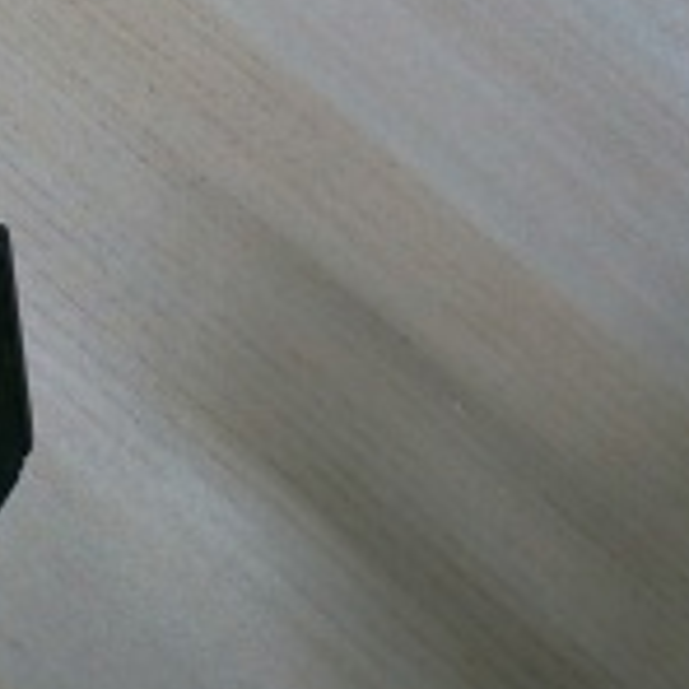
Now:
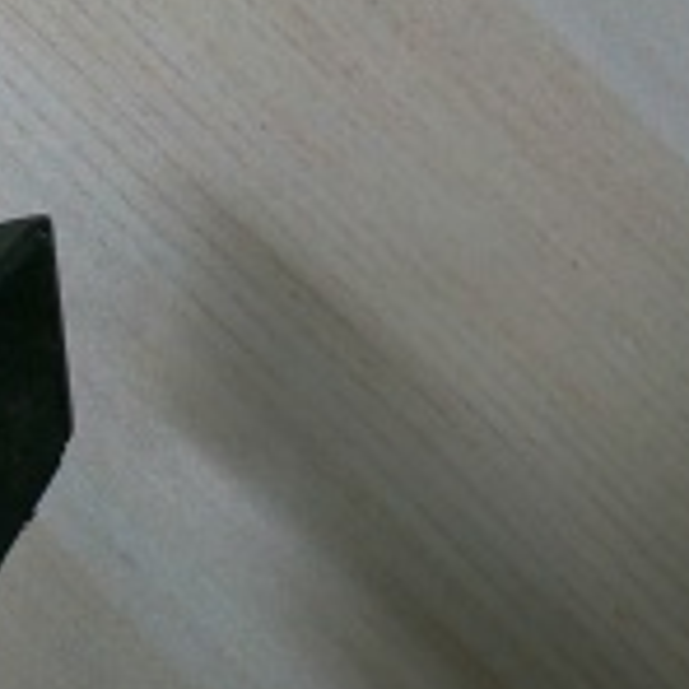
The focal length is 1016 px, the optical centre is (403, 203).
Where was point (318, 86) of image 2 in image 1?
[170, 197]
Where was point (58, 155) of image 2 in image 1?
out of view
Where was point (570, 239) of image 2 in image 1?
[400, 318]
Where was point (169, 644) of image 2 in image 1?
out of view
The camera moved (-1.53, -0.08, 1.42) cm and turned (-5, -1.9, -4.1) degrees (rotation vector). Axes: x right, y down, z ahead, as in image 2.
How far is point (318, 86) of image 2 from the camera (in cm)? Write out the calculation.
Match in image 1: (170, 197)
Lens distortion: small
Corrected for the turn = (170, 197) rotated by (5, 1.9, 4.1) degrees = (208, 93)
Shift in x = 208 − 318 = -110 px
Pixels from centre = 208 − 403 = -195 px
Depth = (focal length × move right − pixels from centre × move ahead) ÷ shift = (1016 × (-1.53) − (-195) × 1.42) ÷ (-110) = (-1554.48 − (-276.9)) ÷ (-110) = -1277.58 ÷ (-110) = 11.6 cm
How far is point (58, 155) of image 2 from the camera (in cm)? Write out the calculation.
Match in image 1: out of view, so can't triangulate
Depth ≈ 11.8 cm
